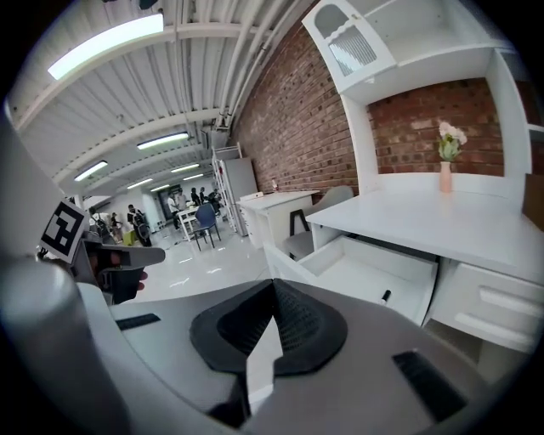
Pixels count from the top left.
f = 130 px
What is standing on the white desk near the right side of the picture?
It is a pinkish vase holding pale flowers.
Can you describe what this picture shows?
A wide-angle view past a gripper shows a white desk with an open drawer against a brick wall, with people and more furniture in the background of a large room.
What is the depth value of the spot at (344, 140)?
0.80 metres
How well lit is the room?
It is brightly lit, with glowing light fixtures on the ceiling.
